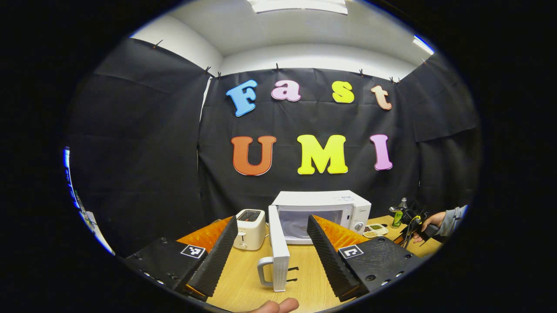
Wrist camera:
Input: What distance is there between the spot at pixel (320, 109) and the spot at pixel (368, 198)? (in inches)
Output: 29.8
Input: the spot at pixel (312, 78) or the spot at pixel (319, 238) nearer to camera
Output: spot at pixel (319, 238)
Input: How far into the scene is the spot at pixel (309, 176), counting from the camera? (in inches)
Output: 33.1
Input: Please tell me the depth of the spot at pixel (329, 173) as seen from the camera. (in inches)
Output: 32.6
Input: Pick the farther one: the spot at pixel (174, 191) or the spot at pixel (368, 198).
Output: spot at pixel (368, 198)
